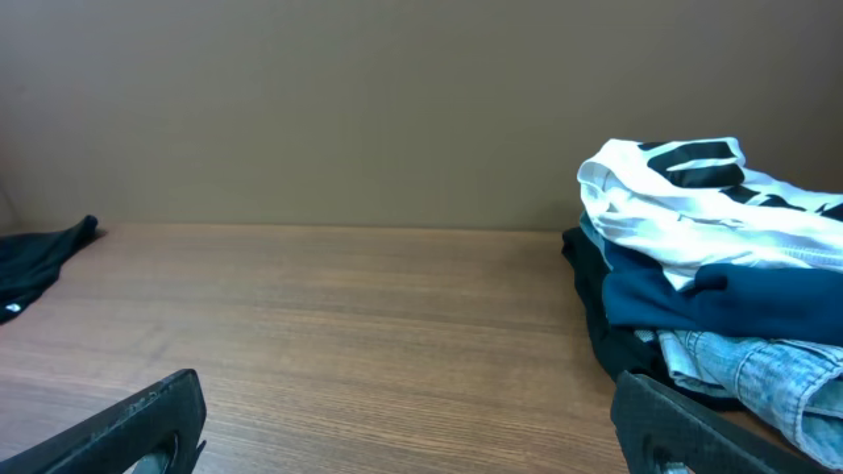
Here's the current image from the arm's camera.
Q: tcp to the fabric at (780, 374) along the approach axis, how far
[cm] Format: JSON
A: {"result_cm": 13.1}
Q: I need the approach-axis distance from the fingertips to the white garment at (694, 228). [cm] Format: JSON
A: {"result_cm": 23.1}
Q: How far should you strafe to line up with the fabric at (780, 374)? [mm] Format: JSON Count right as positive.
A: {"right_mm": 222}
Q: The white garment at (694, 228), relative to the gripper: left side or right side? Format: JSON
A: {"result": "right"}
